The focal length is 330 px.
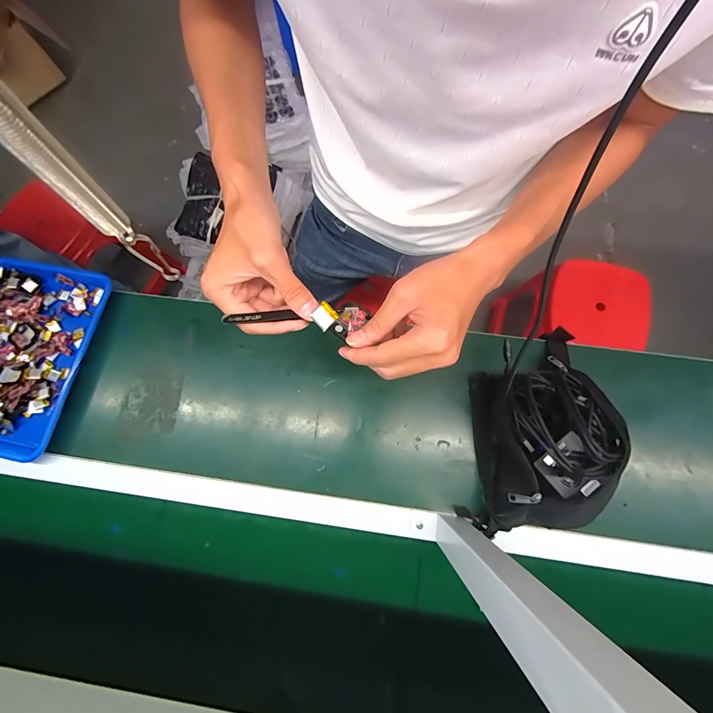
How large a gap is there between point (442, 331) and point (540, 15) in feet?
0.626

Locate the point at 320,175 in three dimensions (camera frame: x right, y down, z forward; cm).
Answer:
(-5.1, -25.2, 46.1)

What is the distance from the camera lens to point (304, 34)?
9.74 inches

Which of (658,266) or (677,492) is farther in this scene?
(658,266)

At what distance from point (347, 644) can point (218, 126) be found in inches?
40.11

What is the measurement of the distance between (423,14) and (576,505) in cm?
50.1

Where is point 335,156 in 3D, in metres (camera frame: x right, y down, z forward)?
(-0.025, -0.233, 0.389)

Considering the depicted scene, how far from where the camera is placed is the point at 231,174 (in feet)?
0.922

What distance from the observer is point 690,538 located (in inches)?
19.58

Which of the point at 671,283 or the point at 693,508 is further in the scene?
the point at 671,283

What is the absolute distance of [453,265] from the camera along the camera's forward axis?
27.0 centimetres

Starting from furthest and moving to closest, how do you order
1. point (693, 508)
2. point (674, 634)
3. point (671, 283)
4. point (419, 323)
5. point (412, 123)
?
point (671, 283) → point (693, 508) → point (674, 634) → point (412, 123) → point (419, 323)

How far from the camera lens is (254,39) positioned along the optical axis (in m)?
0.341

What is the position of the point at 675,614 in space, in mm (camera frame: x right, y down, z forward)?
(447, 362, 465)

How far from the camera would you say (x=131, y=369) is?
0.576 metres

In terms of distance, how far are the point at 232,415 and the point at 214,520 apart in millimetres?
163

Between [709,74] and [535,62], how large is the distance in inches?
5.31

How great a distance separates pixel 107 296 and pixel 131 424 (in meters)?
0.234

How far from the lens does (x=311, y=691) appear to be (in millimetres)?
713

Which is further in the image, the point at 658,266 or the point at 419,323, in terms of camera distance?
the point at 658,266

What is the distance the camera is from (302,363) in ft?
1.865

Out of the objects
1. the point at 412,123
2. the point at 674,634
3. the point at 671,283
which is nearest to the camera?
the point at 412,123

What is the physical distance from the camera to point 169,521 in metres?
0.515
